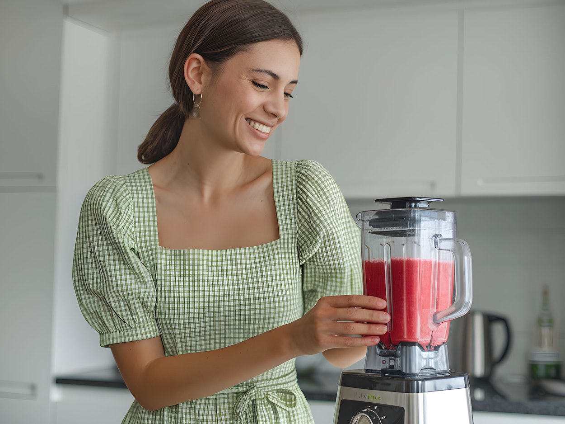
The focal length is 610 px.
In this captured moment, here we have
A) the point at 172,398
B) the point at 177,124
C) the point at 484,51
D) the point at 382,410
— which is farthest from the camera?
the point at 484,51

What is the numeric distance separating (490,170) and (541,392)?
642 mm

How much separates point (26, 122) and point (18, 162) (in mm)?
136

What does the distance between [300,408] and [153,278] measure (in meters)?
0.29

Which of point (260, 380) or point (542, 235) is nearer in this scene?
point (260, 380)

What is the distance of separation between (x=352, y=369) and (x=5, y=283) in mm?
1200

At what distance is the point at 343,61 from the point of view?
6.32 feet

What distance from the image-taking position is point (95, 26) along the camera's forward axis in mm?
2111

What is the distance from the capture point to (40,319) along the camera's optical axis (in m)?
1.95

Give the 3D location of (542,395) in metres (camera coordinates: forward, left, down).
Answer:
(1.67, -0.71, 0.50)

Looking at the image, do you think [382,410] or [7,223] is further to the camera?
[7,223]

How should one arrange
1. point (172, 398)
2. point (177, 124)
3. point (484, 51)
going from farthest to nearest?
point (484, 51) → point (177, 124) → point (172, 398)

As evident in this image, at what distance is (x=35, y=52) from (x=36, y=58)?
0.02 m

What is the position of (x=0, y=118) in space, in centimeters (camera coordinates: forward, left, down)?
(206, 96, -32)

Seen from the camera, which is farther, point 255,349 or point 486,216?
point 486,216

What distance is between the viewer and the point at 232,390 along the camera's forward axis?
2.88 feet

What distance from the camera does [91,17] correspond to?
6.69ft

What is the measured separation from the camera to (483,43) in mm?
1820

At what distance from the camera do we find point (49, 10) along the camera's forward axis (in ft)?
6.62

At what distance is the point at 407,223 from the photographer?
0.69 metres

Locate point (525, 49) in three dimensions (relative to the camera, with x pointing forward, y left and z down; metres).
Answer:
(1.80, -0.71, -0.48)

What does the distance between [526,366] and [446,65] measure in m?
1.00

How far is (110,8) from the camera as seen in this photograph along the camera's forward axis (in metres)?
2.00
